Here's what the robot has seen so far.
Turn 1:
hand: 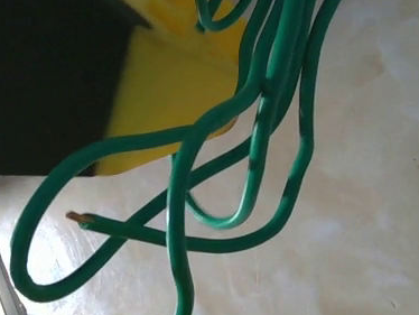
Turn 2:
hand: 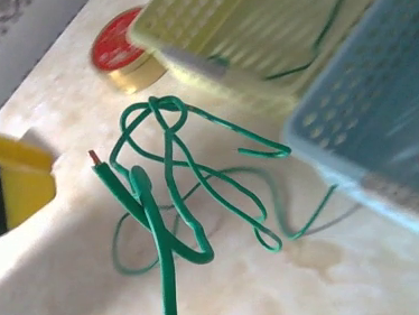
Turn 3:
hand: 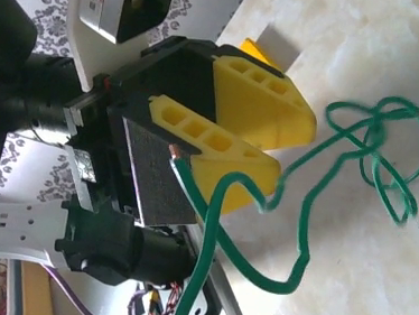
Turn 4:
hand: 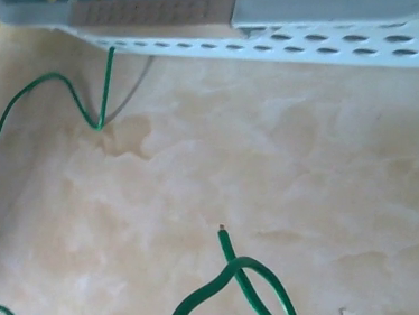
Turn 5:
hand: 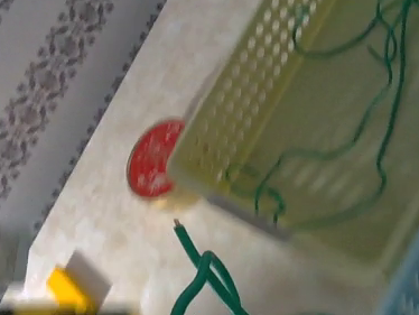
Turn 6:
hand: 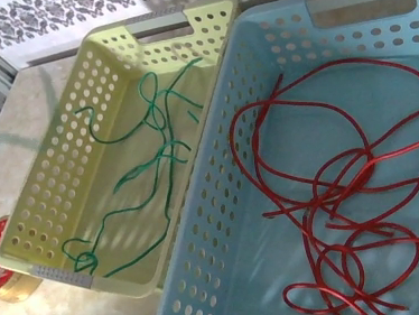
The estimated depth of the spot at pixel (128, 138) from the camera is 53 cm.
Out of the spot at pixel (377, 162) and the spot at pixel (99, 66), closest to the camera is the spot at pixel (377, 162).
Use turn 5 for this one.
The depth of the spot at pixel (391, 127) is 38 cm.
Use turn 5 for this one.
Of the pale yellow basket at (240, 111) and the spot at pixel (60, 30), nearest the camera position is the pale yellow basket at (240, 111).
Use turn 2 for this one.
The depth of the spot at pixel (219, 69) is 35 cm.
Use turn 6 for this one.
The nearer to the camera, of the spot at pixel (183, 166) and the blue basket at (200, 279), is the blue basket at (200, 279).
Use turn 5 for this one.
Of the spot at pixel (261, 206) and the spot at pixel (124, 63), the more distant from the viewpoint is the spot at pixel (124, 63).
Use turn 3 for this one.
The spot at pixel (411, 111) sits 35 cm from the camera.
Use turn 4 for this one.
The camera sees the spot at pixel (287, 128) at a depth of 22 cm.
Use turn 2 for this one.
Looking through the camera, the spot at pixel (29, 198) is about 23 cm away.
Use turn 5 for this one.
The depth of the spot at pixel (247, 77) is 43 cm.
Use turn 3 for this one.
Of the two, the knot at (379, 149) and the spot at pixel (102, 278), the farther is the spot at pixel (102, 278).
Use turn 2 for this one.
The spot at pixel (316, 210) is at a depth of 34 cm.
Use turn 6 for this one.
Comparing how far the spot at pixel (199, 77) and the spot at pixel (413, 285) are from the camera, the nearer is the spot at pixel (413, 285).
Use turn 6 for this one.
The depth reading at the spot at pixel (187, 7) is 46 cm.
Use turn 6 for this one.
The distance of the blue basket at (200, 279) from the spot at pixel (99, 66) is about 32 cm.
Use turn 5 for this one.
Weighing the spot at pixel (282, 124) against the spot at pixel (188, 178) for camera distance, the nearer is the spot at pixel (188, 178).
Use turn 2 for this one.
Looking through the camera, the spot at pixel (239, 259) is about 35 cm away.
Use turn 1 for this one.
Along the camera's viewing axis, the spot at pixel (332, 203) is 18 cm out.
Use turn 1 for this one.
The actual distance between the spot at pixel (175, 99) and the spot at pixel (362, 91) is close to 11 cm.
